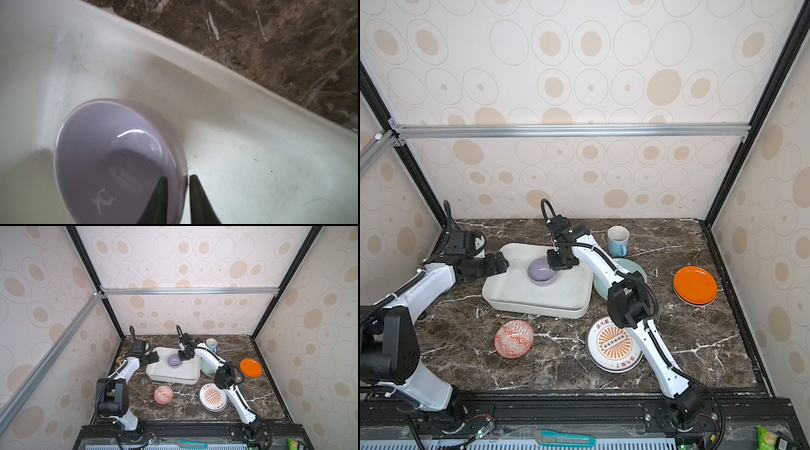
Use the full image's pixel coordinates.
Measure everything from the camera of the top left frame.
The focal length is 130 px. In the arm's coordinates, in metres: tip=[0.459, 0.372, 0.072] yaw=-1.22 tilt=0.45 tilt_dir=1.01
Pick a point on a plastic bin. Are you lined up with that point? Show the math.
Plastic bin: pixel (251, 151)
Spot straight below the gripper: (190, 153)
Error right in the picture: about 0.062 m
Error up in the picture: about 0.009 m
Picture right, in the arm's axes = (cos(yaw), sin(yaw)) = (cos(-1.22), sin(-1.22)) = (0.344, -0.939)
Picture up, in the arm's axes = (-sin(yaw), cos(yaw)) = (0.939, 0.344)
Move = error right * picture right + error up * picture up = 0.062 * (0.344, -0.939) + 0.009 * (0.939, 0.344) = (0.030, -0.055) m
New position = tip + move = (0.459, 0.372) + (0.030, -0.055) = (0.489, 0.317) m
Length of the move = sqrt(0.030^2 + (-0.055)^2) = 0.063 m
Lined up (within 0.02 m)? 0.063 >= 0.02, so no
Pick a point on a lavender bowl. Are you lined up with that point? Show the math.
Lavender bowl: pixel (108, 155)
Spot straight below the gripper: (190, 153)
Error right in the picture: about -0.081 m
Error up in the picture: about 0.003 m
Picture right, in the arm's axes = (cos(yaw), sin(yaw)) = (cos(-1.22), sin(-1.22)) = (0.344, -0.939)
Picture up, in the arm's axes = (-sin(yaw), cos(yaw)) = (0.939, 0.344)
Move = error right * picture right + error up * picture up = -0.081 * (0.344, -0.939) + 0.003 * (0.939, 0.344) = (-0.025, 0.077) m
New position = tip + move = (0.459, 0.372) + (-0.025, 0.077) = (0.434, 0.449) m
Length of the move = sqrt((-0.025)^2 + 0.077^2) = 0.081 m
Lined up (within 0.02 m)? 0.081 >= 0.02, so no
